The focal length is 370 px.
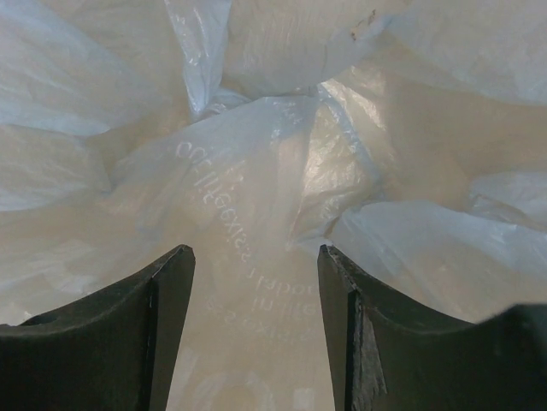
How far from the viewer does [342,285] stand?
10.2cm

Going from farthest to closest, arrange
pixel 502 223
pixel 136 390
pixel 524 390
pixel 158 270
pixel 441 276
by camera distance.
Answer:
pixel 441 276, pixel 502 223, pixel 158 270, pixel 136 390, pixel 524 390

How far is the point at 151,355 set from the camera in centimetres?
9.8

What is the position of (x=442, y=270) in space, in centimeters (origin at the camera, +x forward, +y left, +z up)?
(18.0, -8.2, -3.2)

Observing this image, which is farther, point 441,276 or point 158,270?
point 441,276

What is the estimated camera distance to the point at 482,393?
42 millimetres

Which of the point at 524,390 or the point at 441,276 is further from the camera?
the point at 441,276

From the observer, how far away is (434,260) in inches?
7.28

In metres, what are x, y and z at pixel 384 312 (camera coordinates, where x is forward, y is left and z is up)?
(0.078, -0.023, -0.023)

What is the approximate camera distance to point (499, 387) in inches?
1.54

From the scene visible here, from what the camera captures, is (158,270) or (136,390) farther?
(158,270)

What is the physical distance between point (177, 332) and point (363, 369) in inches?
2.76

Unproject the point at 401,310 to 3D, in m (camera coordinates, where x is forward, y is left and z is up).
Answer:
(0.080, -0.028, -0.023)

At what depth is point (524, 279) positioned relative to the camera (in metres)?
0.14

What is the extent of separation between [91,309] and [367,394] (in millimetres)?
63

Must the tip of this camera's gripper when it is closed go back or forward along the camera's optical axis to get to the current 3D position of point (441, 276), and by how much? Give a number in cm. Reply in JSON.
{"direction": "forward", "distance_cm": 3.1}

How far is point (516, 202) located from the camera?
0.14 meters

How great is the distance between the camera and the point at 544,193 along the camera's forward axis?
0.440ft

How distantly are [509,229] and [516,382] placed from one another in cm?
13.4

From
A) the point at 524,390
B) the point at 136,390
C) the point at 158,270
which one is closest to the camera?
the point at 524,390

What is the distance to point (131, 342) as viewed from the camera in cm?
8.3

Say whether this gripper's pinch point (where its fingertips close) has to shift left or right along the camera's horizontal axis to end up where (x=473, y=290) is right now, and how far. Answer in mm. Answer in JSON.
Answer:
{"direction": "right", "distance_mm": 97}

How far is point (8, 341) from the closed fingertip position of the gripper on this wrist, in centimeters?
10.7

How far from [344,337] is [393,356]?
0.128 feet

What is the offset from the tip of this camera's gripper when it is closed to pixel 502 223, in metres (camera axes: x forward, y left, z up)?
(0.004, -0.103, 0.012)

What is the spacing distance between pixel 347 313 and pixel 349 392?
0.02 m
